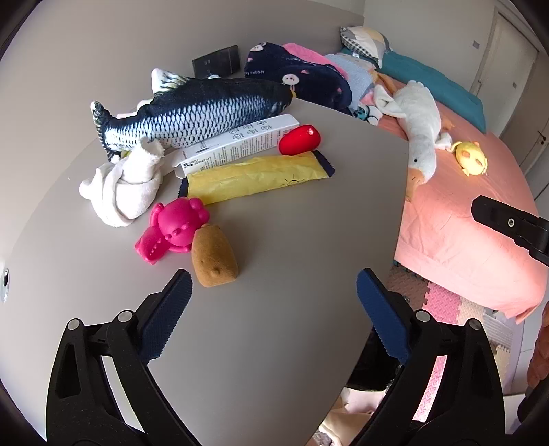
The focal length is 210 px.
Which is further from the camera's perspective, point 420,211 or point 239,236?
point 420,211

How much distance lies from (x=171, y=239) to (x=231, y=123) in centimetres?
13.1

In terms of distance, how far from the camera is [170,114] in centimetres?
15.9

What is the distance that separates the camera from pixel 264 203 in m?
0.200

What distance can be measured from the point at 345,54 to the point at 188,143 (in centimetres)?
174.3

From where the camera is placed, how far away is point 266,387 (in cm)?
11.6

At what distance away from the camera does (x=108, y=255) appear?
0.531ft

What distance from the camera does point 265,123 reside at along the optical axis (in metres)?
0.225

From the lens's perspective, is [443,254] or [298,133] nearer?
[298,133]

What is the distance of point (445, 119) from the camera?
2.772ft

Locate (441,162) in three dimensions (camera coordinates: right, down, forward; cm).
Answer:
(71.3, -24.0, 68.6)

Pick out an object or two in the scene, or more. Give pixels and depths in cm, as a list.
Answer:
- crinkled yellow plastic wrapper (255, 178): 18.6 cm
- grey table (292, 325): 14.3 cm

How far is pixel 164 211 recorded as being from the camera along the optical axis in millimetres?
148

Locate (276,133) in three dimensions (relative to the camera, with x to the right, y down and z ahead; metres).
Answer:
(0.001, -0.095, 0.225)

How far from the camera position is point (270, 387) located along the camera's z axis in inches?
4.59

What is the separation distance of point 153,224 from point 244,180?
8.7 cm

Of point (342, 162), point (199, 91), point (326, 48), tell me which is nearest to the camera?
point (199, 91)

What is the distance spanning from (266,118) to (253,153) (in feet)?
0.154
